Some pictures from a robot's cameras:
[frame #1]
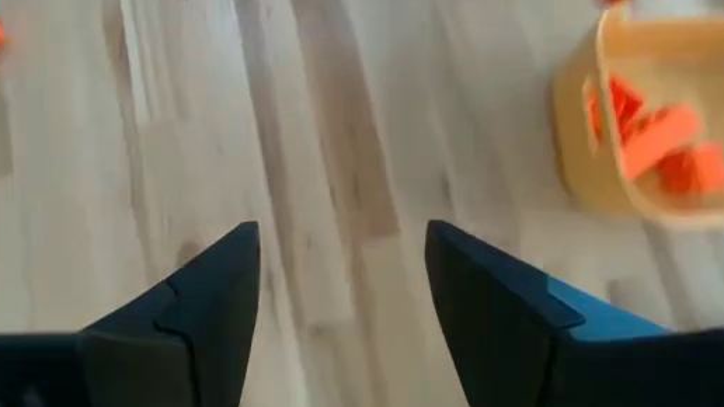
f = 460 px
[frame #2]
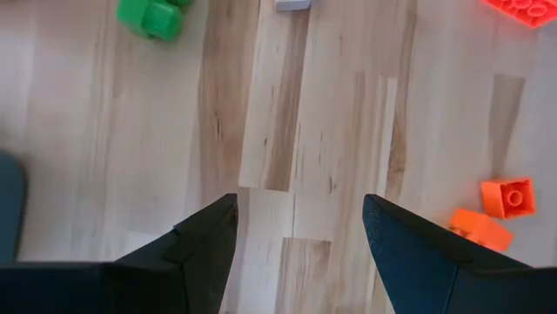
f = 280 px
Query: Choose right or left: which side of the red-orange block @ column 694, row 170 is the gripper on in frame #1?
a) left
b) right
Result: a
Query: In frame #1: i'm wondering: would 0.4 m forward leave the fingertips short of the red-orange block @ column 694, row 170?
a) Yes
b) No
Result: b
